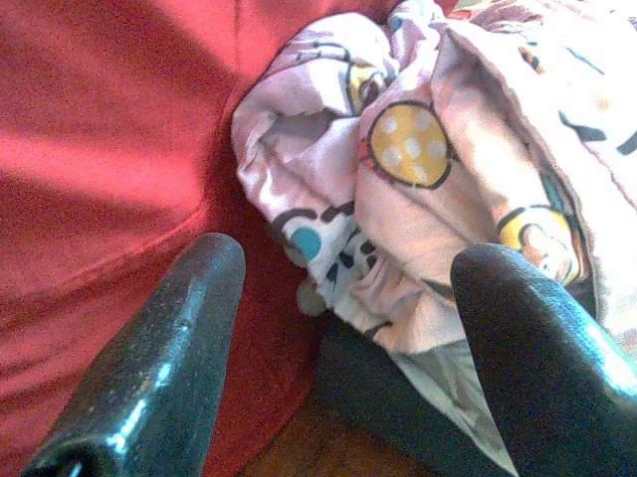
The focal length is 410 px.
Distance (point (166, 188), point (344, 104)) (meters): 0.164
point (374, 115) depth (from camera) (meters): 0.317
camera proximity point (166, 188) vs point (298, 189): point (166, 188)
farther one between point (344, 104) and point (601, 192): point (344, 104)
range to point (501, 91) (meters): 0.280
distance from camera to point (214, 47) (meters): 0.242
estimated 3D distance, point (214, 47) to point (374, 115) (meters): 0.133
